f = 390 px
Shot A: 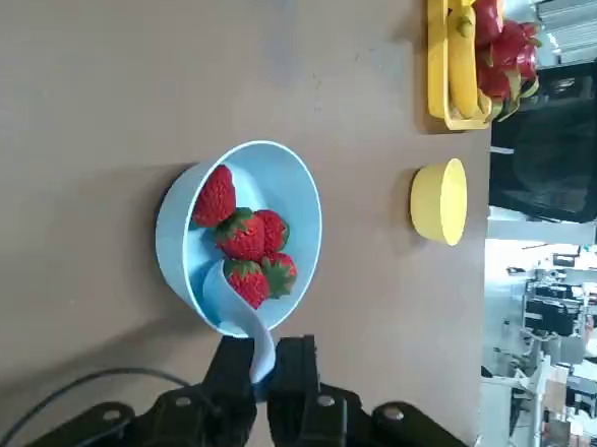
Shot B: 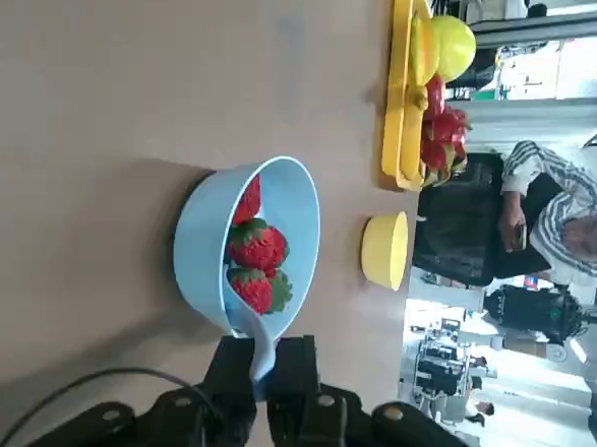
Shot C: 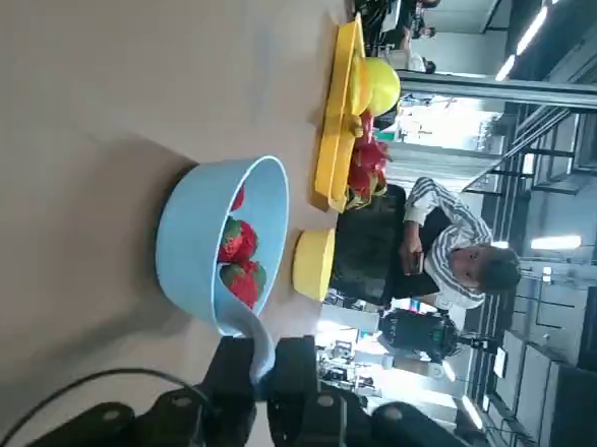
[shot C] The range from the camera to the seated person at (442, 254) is 147.9 cm.
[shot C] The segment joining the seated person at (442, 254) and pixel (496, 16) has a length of 617.9 cm.
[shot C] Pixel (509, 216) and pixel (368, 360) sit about 522.7 cm from each other.
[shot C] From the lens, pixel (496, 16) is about 608.0 cm away.
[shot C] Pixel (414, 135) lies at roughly 678.2 cm from the camera.
